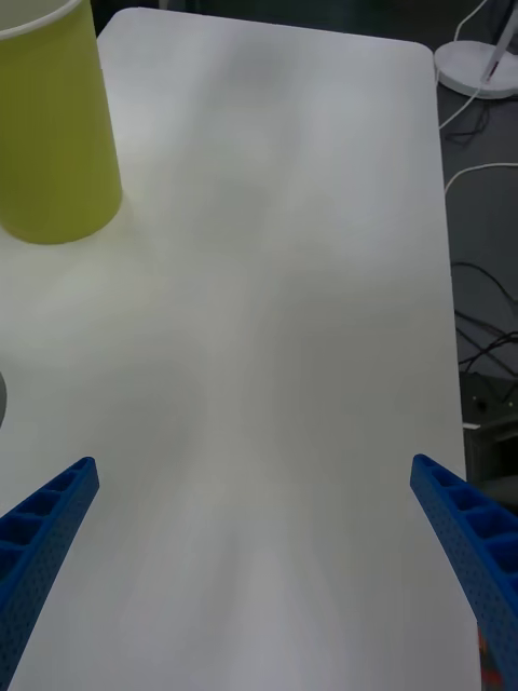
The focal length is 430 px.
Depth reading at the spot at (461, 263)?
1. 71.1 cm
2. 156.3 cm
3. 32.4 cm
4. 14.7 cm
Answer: 2
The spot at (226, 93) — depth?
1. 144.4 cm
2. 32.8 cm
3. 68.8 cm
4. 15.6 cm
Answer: 3
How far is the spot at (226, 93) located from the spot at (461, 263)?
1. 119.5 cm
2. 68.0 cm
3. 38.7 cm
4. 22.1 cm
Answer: 1
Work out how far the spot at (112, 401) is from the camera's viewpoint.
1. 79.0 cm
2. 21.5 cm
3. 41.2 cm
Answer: 3
